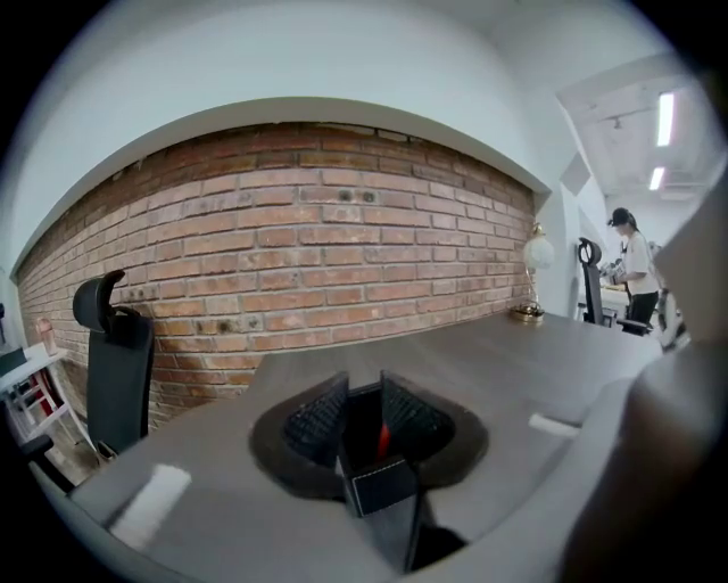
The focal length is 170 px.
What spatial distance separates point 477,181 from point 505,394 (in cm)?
77.2

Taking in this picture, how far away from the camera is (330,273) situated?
0.48 metres

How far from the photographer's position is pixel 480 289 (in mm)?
651

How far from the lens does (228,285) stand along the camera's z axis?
0.40 metres

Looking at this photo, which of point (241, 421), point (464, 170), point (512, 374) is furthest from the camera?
point (464, 170)

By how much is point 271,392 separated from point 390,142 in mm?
780

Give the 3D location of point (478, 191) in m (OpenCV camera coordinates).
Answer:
(0.472, -0.413, 0.591)

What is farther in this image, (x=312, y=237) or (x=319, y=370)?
(x=312, y=237)

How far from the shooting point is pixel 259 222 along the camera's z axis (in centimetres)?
40.8

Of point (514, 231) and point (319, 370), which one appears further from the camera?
point (514, 231)

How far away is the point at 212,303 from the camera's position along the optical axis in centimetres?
39.4

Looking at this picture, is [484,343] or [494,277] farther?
[494,277]

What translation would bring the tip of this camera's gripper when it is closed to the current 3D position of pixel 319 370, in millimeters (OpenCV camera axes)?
(-123, 144, 274)

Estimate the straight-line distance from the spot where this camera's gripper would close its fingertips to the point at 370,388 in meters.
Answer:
0.08

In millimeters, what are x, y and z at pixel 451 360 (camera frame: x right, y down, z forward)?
(215, 181, 393)

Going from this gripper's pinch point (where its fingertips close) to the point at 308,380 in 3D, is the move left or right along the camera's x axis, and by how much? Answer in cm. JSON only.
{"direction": "left", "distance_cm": 13.7}

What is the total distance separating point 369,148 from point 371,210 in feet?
0.70

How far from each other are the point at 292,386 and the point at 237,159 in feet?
2.06

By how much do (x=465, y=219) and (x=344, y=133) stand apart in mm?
531

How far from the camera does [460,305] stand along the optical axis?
0.63m

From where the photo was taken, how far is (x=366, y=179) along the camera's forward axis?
470 mm

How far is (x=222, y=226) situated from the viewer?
37.7 centimetres

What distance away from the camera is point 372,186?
477 mm

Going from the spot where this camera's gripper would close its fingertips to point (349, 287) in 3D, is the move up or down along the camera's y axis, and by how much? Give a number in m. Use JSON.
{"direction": "up", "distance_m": 0.059}

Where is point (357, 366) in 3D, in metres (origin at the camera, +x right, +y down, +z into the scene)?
(-0.022, 0.189, 0.400)

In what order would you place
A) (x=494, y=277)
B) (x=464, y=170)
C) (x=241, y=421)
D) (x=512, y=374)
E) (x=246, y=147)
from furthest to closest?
(x=494, y=277), (x=464, y=170), (x=246, y=147), (x=512, y=374), (x=241, y=421)

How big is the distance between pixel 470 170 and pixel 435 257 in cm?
43.8
